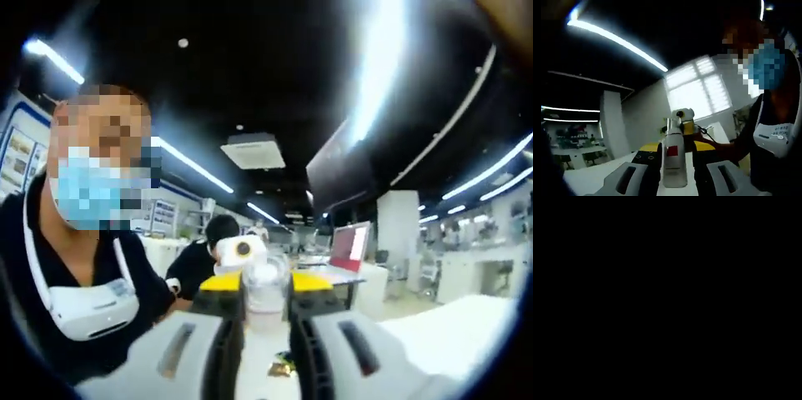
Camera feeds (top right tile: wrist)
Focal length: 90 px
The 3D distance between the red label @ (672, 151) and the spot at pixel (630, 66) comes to eight feet.
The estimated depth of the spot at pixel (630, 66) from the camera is seven feet.
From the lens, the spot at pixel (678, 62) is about nine feet away.
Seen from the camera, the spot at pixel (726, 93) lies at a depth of seven feet.
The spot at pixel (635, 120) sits eleven feet from the camera.
